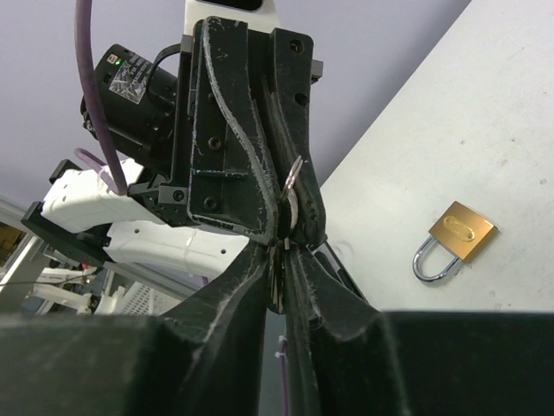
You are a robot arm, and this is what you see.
(1) Turned upside down, would this picture show the brass padlock on the gripper's right?
1. no
2. yes
Solution: 1
(2) Would a gripper nudging the brass padlock straight to the image's closest side edge push it right or left?
1. left
2. right
Solution: 2
